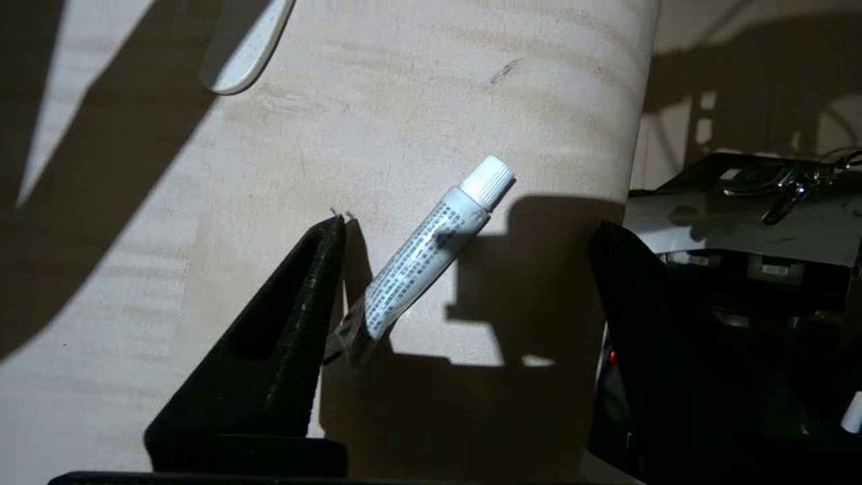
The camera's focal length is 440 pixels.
(1) Can I get the width of the small white toothpaste tube? In centimetres, please.
Solution: 1.4 centimeters
(2) What's the physical length of the small white toothpaste tube? In centimetres, please.
Solution: 7.3 centimeters
(3) How far is the small white toothpaste tube from where the picture was taken? In centimetres, please.
Solution: 11.6 centimeters
(4) Based on this photo, what's the distance between the small white toothpaste tube and the light wooden table? In centimetres, please.
Solution: 5.1 centimeters
(5) How far away from the viewer does the light wooden table sit? In centimetres, please.
Solution: 12.7 centimeters
